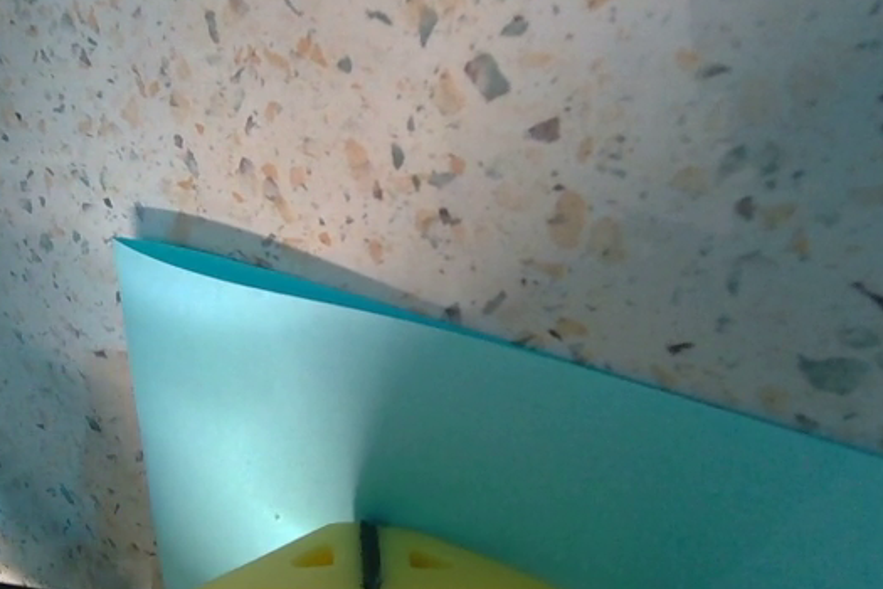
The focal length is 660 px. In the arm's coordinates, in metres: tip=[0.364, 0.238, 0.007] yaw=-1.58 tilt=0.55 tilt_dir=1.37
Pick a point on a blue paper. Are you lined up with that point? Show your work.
Blue paper: pixel (303, 404)
Spot straight below the gripper: (378, 557)
Offset right in the image ≈ -0.009 m
Offset up in the image ≈ 0.024 m
Image right, in the arm's axes = (cos(yaw), sin(yaw)) = (cos(-1.58), sin(-1.58)) = (-0.009, -1.000)
Image up, in the arm's axes = (-sin(yaw), cos(yaw)) = (1.000, -0.009)
Move = offset right · image right + offset up · image up = -0.009 · (-0.009, -1.000) + 0.024 · (1.000, -0.009) = (0.024, 0.009) m
Target = tip + move = (0.364, 0.238) + (0.024, 0.009) = (0.388, 0.247) m
Distance to move = √(0.024² + 0.009²) = 0.026 m
Lined up (within 0.02 m)? 0.026 ≥ 0.02, so no
